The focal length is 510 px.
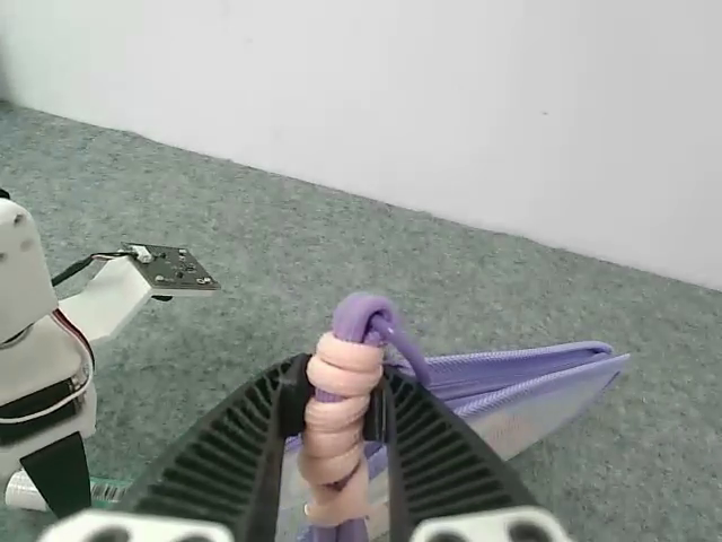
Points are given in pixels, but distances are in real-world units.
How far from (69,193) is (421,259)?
30.8 centimetres

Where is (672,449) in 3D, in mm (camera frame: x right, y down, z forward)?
(212, 125, 360)

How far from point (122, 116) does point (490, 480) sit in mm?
553

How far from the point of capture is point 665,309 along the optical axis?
462mm

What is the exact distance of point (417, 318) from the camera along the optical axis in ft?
1.328

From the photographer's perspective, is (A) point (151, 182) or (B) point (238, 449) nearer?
(B) point (238, 449)

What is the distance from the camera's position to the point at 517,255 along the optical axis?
0.481 metres

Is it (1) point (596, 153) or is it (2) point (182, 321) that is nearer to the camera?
(2) point (182, 321)

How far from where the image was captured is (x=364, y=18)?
0.416 metres

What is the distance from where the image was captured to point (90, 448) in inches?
11.52

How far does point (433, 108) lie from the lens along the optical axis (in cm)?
45.2

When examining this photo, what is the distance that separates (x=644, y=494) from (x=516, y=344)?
5.08 inches

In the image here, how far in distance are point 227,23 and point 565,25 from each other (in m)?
0.278

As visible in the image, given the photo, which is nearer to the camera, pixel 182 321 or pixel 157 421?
pixel 157 421

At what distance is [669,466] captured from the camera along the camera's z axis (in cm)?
35.0

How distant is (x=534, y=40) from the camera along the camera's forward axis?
396 mm

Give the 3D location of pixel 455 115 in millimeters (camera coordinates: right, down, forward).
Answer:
(74, -138, 451)
